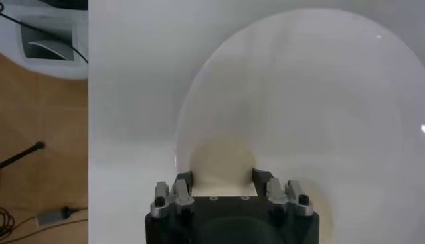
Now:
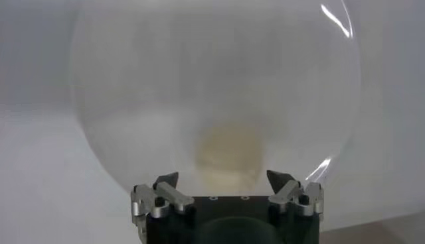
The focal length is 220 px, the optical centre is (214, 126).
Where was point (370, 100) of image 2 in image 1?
out of view
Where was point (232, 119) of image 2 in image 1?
[304, 180]
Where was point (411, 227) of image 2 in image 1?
out of view
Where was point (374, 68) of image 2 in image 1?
out of view
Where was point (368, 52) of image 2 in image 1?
out of view
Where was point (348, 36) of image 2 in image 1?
out of view
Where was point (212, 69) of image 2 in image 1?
[291, 134]
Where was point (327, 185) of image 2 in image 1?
out of view
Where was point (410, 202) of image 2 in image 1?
out of view
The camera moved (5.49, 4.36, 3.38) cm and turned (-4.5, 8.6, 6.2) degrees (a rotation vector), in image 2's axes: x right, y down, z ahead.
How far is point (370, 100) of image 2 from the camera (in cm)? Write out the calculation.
Match in image 1: out of view, so can't triangulate
Depth by eye ≈ 29.4 cm
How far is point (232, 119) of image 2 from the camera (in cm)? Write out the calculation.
Match in image 1: (304, 180)
Lens distortion: small
With the camera's turn undone = (304, 180) rotated by (4.5, -8.6, -6.2) degrees = (270, 152)
Parallax in x = 270 − 232 = 38 px
Pixels from centre = 270 − 214 = 56 px
Depth = (focal length × move right − pixels from centre × move ahead) / parallax = (220 × 5.49 − 56 × 3.38) / 38 = (1207.8 − 189.28) / 38 = 1018.52 / 38 = 26.8 cm
